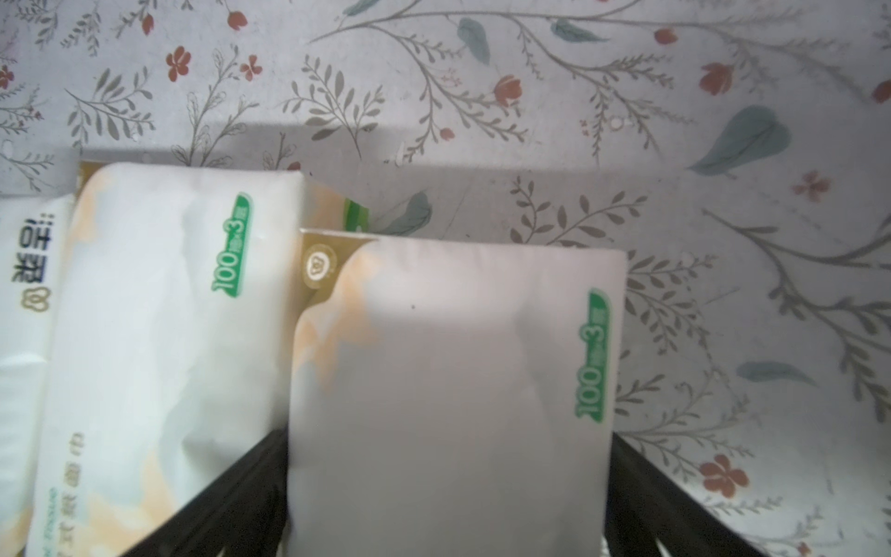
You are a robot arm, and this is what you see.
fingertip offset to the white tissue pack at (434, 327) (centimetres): 0 left, 4 up and 0 forward
